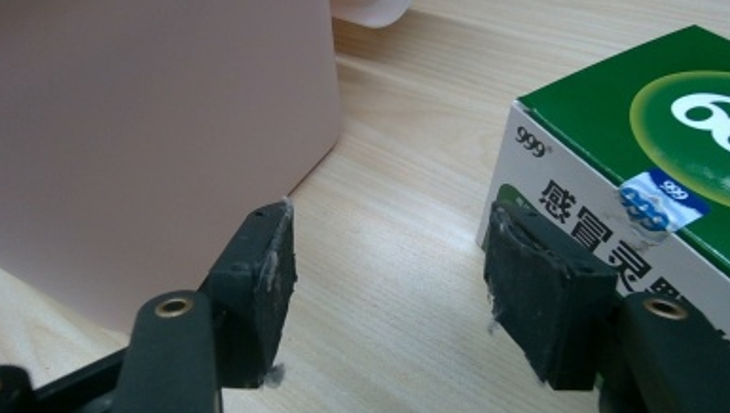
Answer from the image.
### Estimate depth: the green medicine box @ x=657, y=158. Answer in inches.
It's roughly 4.1 in from the lens.

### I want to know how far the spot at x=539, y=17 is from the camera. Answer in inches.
The depth is 11.3 in.

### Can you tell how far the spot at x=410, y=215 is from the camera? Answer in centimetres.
It's 19.2 cm away.

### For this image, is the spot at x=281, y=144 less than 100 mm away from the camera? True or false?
false

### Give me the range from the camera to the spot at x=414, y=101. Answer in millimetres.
241 mm or so.

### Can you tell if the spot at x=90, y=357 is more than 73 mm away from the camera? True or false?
true

